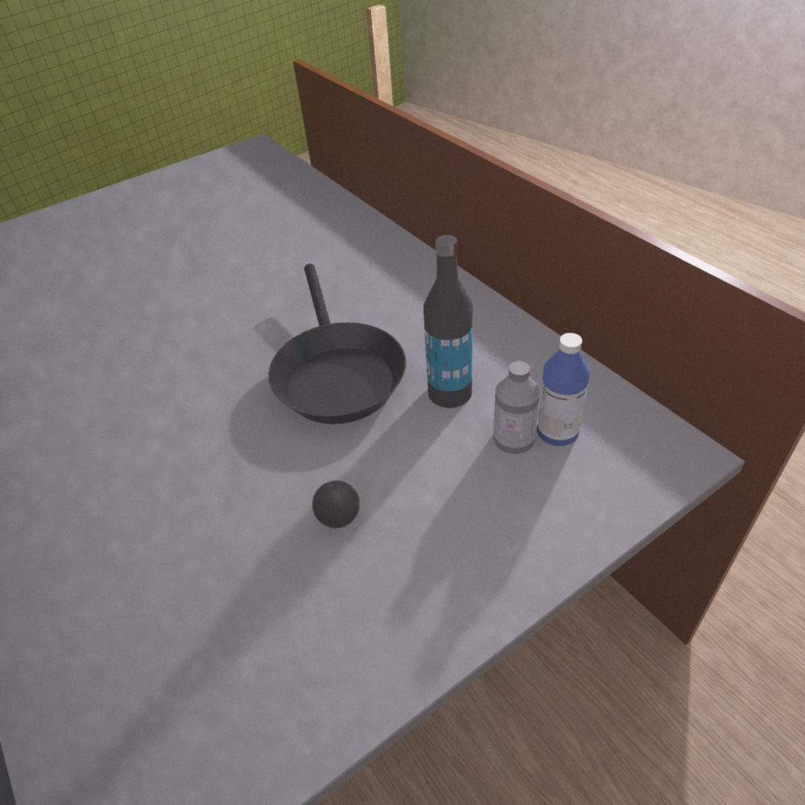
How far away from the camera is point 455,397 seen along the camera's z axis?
1109 mm

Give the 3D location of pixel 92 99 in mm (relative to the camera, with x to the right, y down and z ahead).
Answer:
(-1281, -1251, 2746)

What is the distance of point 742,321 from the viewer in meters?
1.06

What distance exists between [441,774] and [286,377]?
948mm

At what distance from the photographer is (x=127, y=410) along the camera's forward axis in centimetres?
117.6

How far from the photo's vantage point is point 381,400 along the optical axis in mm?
1089

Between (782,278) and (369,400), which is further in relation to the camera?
(782,278)

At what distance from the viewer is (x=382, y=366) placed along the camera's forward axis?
3.953 ft

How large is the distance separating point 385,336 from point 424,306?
0.20 m

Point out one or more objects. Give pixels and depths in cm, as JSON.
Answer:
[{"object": "ball", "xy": [336, 504], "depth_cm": 92.6}]

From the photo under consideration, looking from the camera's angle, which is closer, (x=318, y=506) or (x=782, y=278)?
(x=318, y=506)

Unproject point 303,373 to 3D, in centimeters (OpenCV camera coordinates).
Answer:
(-17.9, -5.3, 120.7)

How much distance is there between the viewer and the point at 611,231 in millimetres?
1205

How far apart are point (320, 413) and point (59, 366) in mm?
544

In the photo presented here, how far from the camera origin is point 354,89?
1723 mm

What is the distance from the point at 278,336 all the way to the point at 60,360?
423mm

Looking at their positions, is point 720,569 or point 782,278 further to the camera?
point 782,278

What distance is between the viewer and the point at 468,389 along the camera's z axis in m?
1.12
